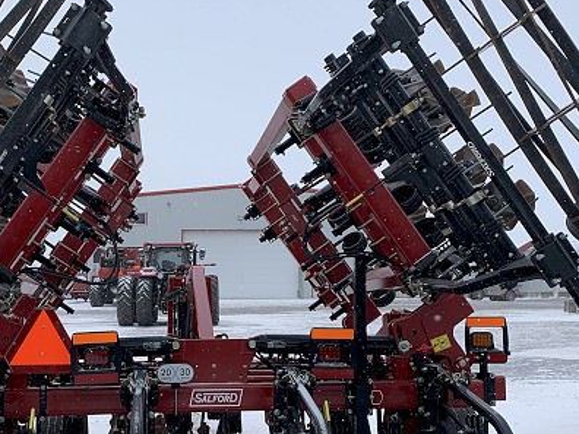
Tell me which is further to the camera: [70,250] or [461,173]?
[70,250]

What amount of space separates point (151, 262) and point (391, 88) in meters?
19.0

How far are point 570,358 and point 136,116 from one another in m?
12.0

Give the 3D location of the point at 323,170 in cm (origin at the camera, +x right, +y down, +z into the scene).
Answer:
(22, -31, 533)

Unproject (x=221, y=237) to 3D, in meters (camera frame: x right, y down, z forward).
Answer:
(-3.23, 0.98, 37.52)

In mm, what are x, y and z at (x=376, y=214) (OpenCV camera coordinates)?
(553, -15, 5141)

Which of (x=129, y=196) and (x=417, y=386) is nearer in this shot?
(x=417, y=386)

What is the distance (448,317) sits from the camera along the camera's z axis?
5.26m

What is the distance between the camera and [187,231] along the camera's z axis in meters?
37.2

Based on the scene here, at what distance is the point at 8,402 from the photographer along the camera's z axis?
15.5 ft

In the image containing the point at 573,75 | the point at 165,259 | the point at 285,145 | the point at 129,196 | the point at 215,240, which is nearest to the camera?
the point at 573,75

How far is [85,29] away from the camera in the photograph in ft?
15.0

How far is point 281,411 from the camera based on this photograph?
4.90 m

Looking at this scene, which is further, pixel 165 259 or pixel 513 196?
pixel 165 259

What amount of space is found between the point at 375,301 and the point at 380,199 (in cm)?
126

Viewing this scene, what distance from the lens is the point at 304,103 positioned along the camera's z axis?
5.29m

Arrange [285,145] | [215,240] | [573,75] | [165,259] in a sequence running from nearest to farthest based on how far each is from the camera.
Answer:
1. [573,75]
2. [285,145]
3. [165,259]
4. [215,240]

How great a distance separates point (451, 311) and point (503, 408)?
208 inches

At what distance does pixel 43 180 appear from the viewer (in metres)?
4.85

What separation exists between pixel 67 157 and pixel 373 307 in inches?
101

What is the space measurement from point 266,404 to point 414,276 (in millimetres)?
1254

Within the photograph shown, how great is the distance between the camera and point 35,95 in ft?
14.3

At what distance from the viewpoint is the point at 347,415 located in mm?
5733
